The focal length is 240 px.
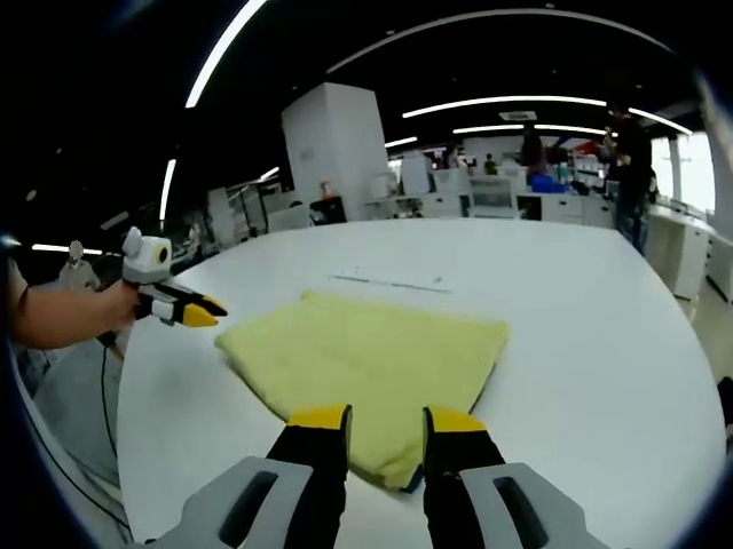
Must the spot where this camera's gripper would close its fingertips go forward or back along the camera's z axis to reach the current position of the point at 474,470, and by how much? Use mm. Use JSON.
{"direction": "back", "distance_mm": 74}

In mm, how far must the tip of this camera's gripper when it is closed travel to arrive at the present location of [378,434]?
59

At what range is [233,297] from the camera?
558 mm

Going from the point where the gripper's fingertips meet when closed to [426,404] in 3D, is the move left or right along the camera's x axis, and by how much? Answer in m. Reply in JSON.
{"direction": "right", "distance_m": 0.026}

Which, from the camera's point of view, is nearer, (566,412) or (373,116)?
(566,412)

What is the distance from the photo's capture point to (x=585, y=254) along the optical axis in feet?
1.301

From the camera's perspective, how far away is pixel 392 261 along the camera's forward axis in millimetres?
558

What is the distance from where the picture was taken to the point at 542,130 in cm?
375.3

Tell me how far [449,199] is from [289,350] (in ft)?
7.252

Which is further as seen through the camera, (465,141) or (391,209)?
(465,141)

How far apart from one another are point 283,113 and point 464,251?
13.189 feet

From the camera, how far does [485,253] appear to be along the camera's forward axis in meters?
0.502

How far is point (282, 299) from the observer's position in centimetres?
48.1

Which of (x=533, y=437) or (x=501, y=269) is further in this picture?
(x=501, y=269)

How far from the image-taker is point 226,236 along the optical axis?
4.447 m

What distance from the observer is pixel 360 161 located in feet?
9.728

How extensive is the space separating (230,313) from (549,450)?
1.881ft

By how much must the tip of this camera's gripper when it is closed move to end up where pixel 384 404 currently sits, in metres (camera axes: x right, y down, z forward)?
(-0.006, 0.037, 0.054)

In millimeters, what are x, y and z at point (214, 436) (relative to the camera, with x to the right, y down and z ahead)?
(-167, 149, 172)

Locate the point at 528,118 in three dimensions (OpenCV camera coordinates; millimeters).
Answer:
(3339, -3841, 3585)

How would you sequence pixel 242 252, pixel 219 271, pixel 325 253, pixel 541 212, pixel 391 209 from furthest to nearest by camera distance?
1. pixel 391 209
2. pixel 541 212
3. pixel 242 252
4. pixel 219 271
5. pixel 325 253

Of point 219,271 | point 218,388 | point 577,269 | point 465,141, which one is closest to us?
point 218,388

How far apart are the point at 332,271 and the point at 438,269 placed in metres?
0.250

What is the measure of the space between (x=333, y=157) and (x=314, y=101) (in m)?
0.987

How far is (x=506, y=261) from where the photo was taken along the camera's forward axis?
0.439m

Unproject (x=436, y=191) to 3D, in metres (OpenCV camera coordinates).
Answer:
(0.589, -0.998, 2.247)

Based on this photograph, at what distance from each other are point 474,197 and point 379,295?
2002 mm
